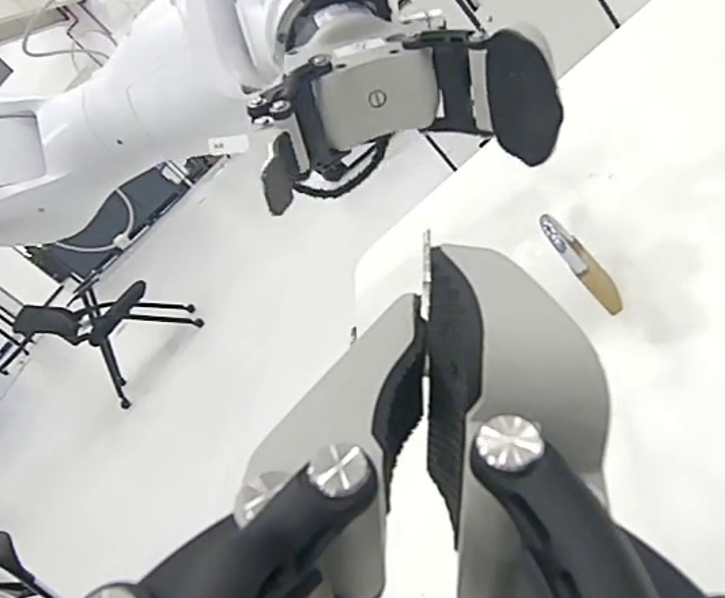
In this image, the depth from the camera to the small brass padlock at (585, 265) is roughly 0.35m.
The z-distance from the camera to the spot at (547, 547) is 0.07m.
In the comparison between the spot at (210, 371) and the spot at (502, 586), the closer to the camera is the spot at (502, 586).
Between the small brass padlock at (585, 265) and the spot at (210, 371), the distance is 3.01m.
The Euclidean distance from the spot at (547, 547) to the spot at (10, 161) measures 0.52m.
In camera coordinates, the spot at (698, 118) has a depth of 0.42m.
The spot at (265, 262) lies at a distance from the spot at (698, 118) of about 3.38m.
